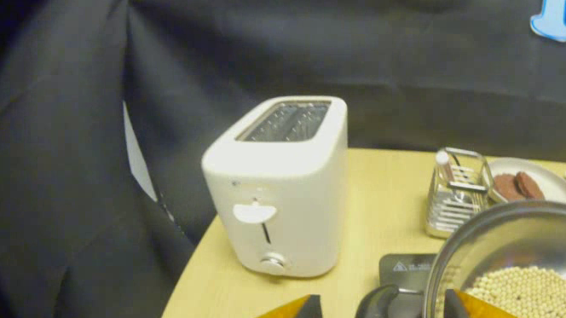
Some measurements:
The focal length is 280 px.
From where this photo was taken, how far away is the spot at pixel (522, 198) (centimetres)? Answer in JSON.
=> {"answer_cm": 34.6}
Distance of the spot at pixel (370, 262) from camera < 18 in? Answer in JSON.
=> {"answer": true}
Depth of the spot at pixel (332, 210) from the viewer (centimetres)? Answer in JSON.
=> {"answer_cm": 28.0}
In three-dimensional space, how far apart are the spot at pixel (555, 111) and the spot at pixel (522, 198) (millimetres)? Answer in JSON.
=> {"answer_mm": 294}
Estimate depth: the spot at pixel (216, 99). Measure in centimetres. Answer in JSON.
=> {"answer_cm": 60.1}
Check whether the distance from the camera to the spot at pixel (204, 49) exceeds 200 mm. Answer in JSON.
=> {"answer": true}
